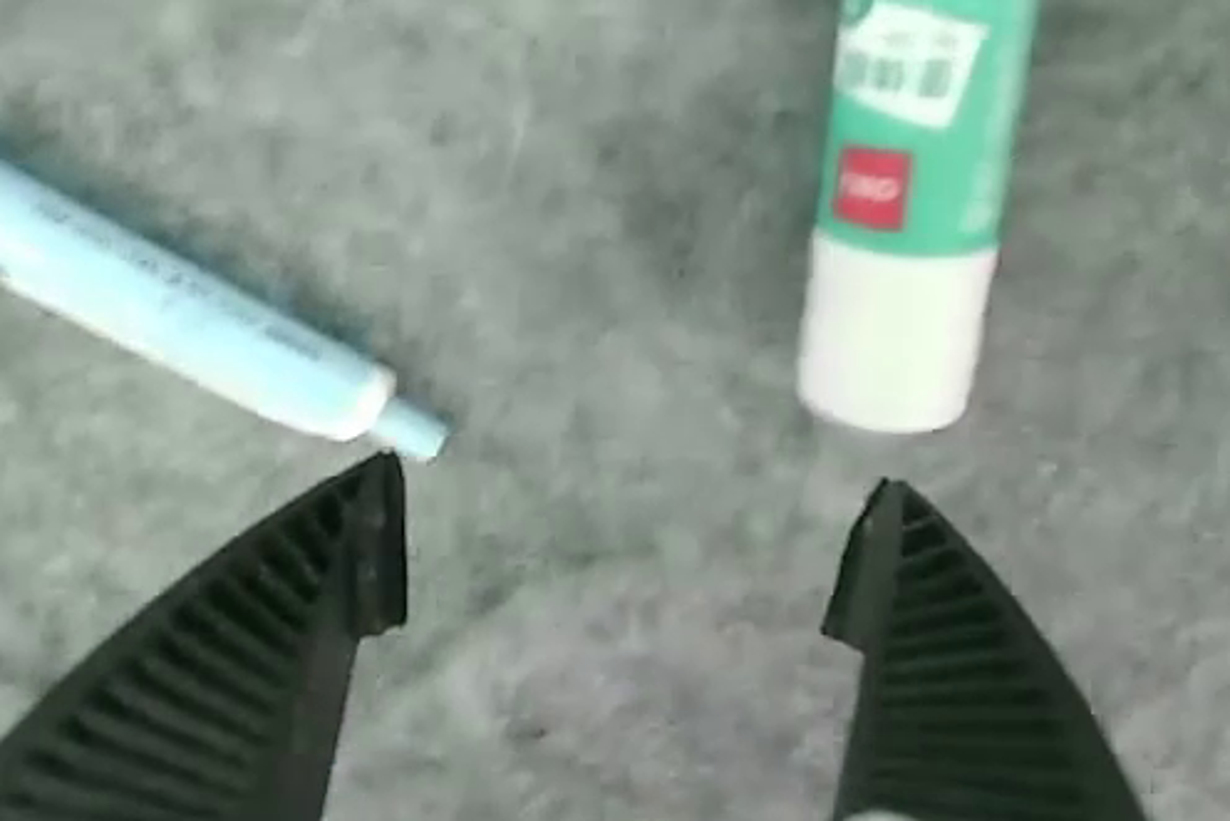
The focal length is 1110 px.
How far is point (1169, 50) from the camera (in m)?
0.135
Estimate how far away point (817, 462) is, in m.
0.155
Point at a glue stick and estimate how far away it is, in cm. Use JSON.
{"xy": [931, 70], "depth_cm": 12.2}
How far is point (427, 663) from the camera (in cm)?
16.6
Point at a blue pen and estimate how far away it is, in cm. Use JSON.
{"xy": [58, 254], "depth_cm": 14.2}
